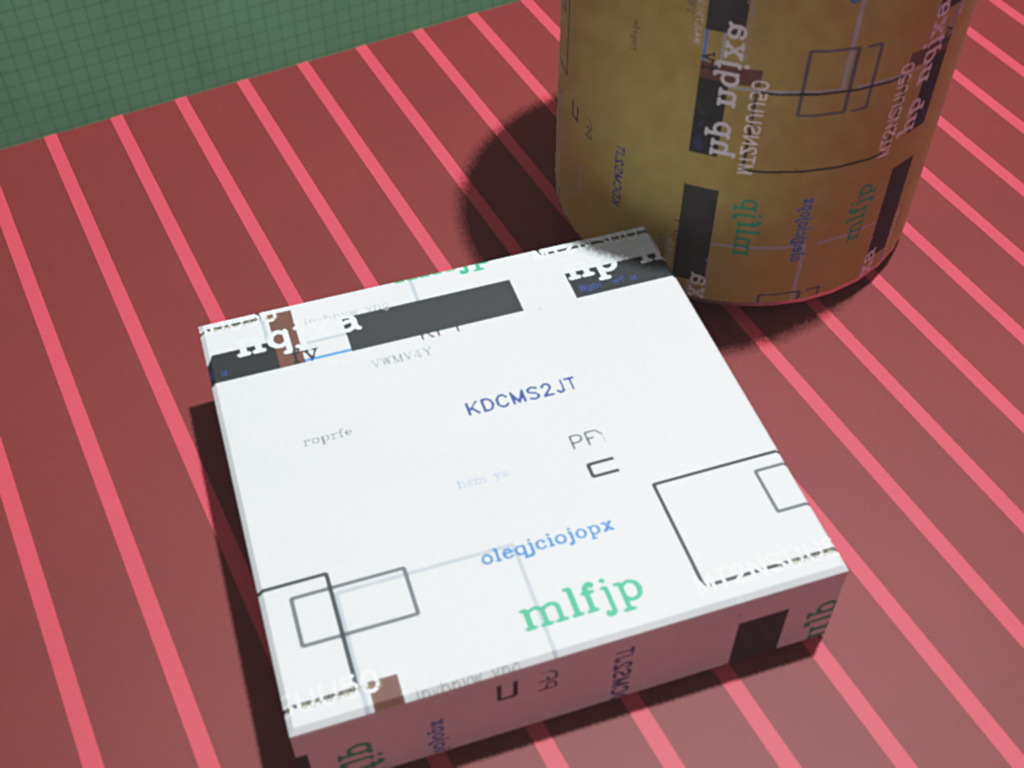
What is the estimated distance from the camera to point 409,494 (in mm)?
188

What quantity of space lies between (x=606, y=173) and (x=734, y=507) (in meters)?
0.074

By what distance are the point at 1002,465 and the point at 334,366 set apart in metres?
0.118

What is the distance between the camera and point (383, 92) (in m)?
0.289

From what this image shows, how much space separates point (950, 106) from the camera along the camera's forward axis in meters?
0.285

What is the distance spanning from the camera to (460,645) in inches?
6.75

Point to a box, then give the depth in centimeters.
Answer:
(504, 500), 18.8 centimeters

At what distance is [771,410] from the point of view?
0.740ft

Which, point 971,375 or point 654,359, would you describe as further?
point 971,375

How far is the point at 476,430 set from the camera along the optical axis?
197 millimetres

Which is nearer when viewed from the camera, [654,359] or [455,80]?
[654,359]

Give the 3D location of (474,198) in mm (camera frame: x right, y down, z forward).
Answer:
(-8, -40, 264)

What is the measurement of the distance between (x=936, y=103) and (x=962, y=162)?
58 mm

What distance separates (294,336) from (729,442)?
0.075 meters

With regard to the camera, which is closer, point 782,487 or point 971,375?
point 782,487

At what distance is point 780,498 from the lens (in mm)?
188

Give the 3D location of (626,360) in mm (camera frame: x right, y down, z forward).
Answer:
(19, -4, 206)

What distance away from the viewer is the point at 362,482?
0.190 meters
